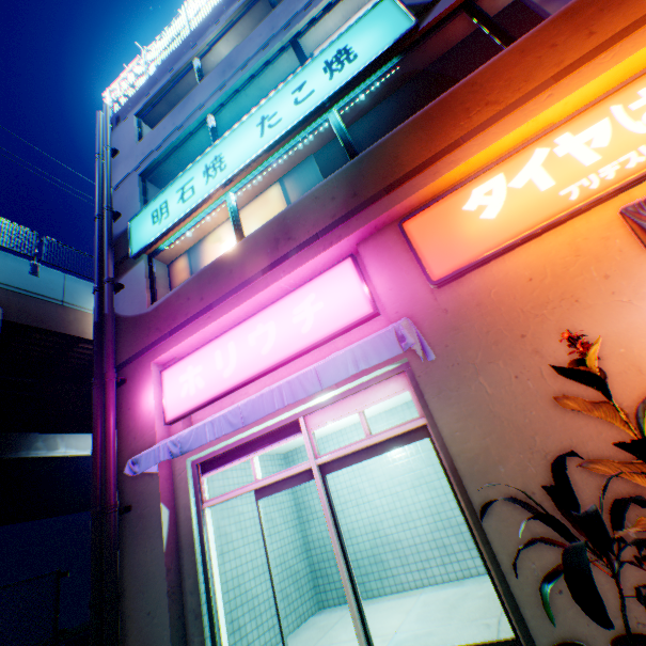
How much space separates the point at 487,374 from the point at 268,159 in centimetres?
598

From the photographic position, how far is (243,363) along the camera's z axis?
5941 millimetres

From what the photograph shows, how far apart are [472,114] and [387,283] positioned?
2.72 m

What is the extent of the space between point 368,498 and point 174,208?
8014mm

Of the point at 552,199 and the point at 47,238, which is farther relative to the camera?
the point at 47,238

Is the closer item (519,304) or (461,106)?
(519,304)

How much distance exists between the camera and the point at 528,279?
170 inches

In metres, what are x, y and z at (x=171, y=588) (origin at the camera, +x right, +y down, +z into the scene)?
(-2.39, 4.19, 5.37)

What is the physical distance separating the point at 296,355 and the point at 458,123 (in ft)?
14.0

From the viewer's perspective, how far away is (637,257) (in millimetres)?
3840

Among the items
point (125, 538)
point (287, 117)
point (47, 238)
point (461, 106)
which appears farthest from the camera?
point (47, 238)

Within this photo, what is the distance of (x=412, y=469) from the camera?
284 inches

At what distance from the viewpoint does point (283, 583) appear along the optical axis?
22.4 ft

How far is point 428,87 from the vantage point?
20.9ft

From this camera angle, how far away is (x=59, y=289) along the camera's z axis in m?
12.1

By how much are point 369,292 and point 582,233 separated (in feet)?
8.83

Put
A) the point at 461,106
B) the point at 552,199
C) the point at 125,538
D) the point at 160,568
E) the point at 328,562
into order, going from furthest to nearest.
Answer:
the point at 328,562 > the point at 125,538 > the point at 160,568 > the point at 461,106 > the point at 552,199

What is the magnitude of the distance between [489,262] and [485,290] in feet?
1.27

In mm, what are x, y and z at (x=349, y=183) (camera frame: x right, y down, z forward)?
(450, -2376, 5794)

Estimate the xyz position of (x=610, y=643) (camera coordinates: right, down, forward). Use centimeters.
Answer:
(232, 259, 282)

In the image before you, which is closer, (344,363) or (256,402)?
(344,363)

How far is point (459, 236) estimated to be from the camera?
471cm

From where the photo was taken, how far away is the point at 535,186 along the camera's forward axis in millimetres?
4407
